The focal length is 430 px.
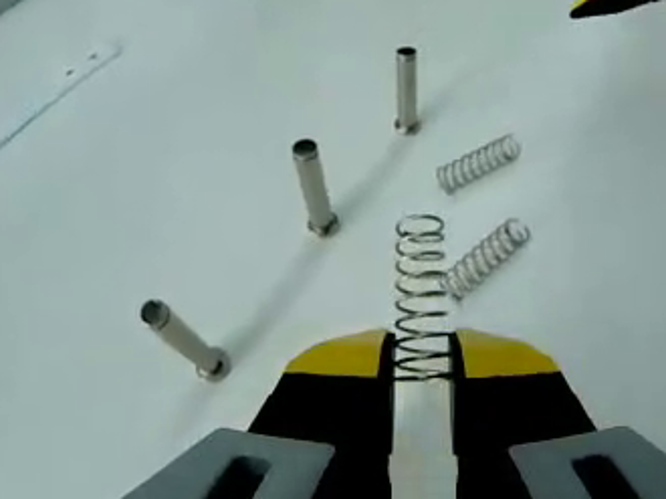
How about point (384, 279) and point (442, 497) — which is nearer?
point (442, 497)

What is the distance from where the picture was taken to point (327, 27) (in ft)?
1.19

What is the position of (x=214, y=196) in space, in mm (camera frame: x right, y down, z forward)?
(-74, -30, 260)

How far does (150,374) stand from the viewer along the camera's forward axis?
0.20 metres

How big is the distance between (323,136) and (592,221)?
7.00 inches

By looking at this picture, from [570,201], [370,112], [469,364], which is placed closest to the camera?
[469,364]

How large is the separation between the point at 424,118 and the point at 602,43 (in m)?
0.21

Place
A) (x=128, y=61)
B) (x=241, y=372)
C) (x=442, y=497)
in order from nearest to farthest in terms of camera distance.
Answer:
(x=442, y=497) < (x=241, y=372) < (x=128, y=61)

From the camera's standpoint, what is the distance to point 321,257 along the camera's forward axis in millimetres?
226

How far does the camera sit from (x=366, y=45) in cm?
33.4

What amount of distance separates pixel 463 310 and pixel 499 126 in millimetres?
137

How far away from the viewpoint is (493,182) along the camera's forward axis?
0.23m

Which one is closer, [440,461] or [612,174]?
[440,461]

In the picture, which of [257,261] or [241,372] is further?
[257,261]

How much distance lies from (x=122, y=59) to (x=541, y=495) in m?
0.48

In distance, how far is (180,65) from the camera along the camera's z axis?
0.36m

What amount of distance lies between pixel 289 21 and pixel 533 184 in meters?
0.29

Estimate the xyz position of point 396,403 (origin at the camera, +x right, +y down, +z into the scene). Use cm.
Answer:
(2.5, 6.9, 18.0)

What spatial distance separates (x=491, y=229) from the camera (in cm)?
21.9

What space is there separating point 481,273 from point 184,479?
0.17 m

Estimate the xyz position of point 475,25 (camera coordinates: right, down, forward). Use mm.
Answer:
(128, -204, 337)

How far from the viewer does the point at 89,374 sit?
0.667 ft

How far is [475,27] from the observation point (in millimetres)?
333
